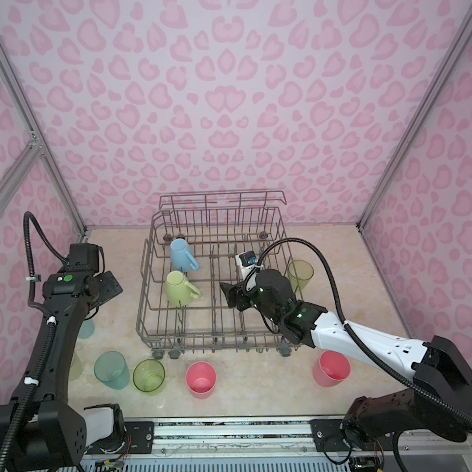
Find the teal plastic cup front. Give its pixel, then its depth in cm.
(112, 369), 77.7 cm
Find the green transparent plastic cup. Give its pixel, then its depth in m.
(149, 375), 0.845 m
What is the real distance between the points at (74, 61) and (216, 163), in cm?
50.8
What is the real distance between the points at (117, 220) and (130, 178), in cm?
22.1
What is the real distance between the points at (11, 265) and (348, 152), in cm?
113.9
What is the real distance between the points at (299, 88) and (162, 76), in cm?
40.0
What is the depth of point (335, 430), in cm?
75.3
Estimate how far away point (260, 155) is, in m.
1.02
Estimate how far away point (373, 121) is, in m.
0.93
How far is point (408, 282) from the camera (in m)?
1.01
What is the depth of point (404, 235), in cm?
102.2
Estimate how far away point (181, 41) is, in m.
0.78
